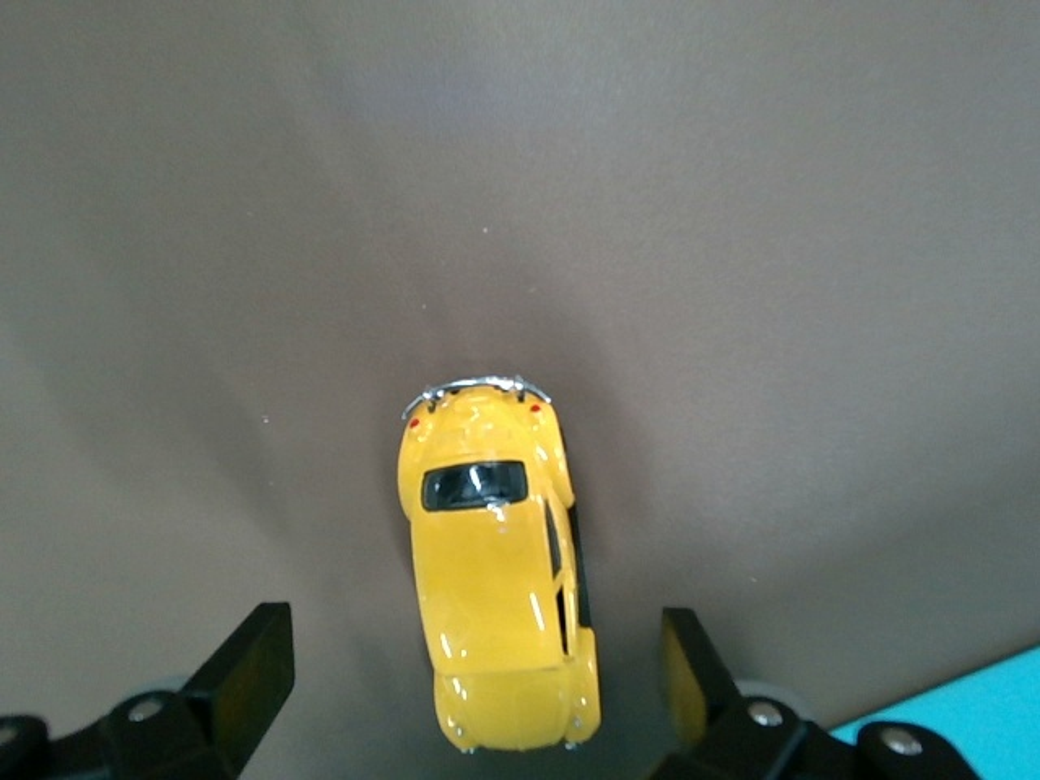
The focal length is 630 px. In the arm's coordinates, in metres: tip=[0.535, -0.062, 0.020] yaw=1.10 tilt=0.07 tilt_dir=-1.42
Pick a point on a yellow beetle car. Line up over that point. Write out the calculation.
Yellow beetle car: pixel (494, 582)
Where the gripper would land: (482, 621)
Offset right in the picture: about 0.003 m
Offset up in the picture: about 0.013 m
Picture right, in the arm's axes = (cos(yaw), sin(yaw)) = (cos(1.10), sin(1.10)) = (0.454, 0.891)
Picture up, in the arm's axes = (-sin(yaw), cos(yaw)) = (-0.891, 0.454)
Move = offset right * picture right + offset up * picture up = 0.003 * (0.454, 0.891) + 0.013 * (-0.891, 0.454) = (-0.010, 0.009) m
Goal = tip + move = (0.535, -0.062) + (-0.010, 0.009) = (0.525, -0.053) m
Distance to move = sqrt((-0.010)^2 + 0.009^2) = 0.013 m
Lined up before the move (within 0.02 m)? 0.013 < 0.02, so yes
